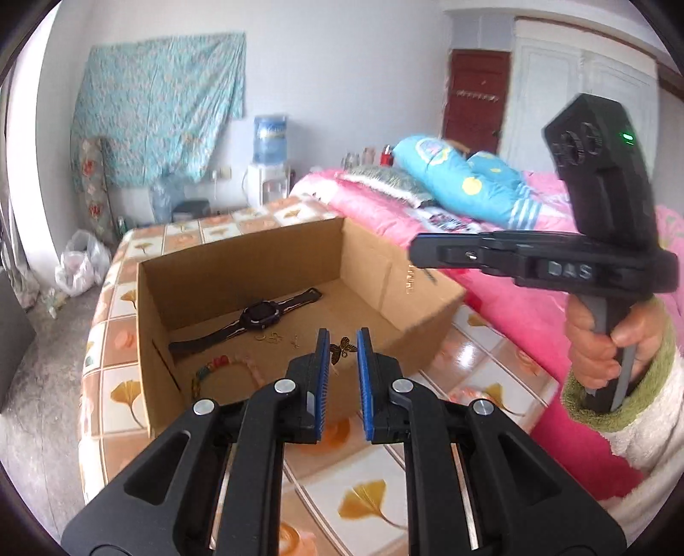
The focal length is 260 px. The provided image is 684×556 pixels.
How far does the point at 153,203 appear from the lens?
142.5cm

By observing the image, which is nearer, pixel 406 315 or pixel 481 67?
pixel 406 315

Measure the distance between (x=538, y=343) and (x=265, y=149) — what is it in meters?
1.89

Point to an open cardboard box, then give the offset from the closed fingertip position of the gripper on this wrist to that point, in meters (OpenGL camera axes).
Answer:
(384,273), offset (0.056, 0.033, -0.221)

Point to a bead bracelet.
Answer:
(214, 367)

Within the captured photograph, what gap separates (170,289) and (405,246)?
443 millimetres

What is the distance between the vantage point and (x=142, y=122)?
3.836ft

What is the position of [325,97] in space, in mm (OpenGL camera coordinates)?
(-157, 1467, -1854)

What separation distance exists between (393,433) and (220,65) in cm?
211.8

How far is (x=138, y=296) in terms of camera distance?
18.8cm

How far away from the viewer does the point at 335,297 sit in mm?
405

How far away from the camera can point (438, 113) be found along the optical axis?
2586 millimetres

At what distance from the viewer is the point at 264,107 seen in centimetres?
164.3

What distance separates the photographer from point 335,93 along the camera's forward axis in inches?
73.62

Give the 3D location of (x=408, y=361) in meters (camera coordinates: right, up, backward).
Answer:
(0.064, -0.088, -0.244)

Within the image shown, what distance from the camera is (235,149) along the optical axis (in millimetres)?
1725

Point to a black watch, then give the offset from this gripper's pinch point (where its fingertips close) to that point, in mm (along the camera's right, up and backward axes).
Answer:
(261,315), offset (-108, -22, -202)

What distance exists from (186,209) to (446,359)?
65.62 inches

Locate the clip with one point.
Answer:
(408,279)

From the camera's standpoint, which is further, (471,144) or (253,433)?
(471,144)

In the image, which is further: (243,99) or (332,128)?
(332,128)
